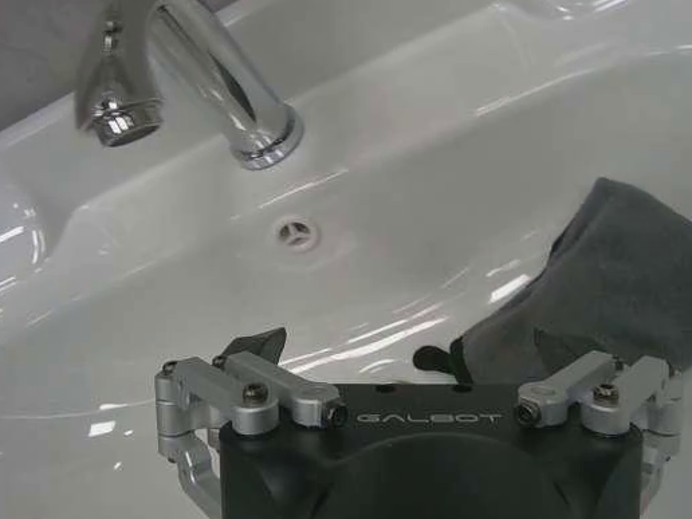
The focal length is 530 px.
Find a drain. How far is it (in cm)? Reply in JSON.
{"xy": [298, 234], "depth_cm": 32.9}
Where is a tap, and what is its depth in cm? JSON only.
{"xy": [154, 14], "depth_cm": 25.1}
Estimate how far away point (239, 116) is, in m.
0.320
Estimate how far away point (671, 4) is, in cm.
28.8
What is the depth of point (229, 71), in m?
0.297
